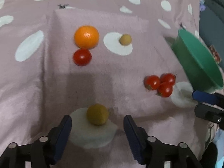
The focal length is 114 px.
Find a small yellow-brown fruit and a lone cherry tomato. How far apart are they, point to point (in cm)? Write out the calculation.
Small yellow-brown fruit: pixel (97, 114), depth ≈ 13.9 cm
Lone cherry tomato: pixel (82, 57), depth ≈ 17.4 cm
Gap across the image ≈ 8.5 cm
Depth gap = 17.4 − 13.9 = 3.5 cm
Distance = √(gap across the image² + depth gap²) = √(8.5² + 3.5²) = 9.2 cm
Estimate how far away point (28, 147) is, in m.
0.066
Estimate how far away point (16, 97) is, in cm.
12.1
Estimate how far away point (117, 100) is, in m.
0.174
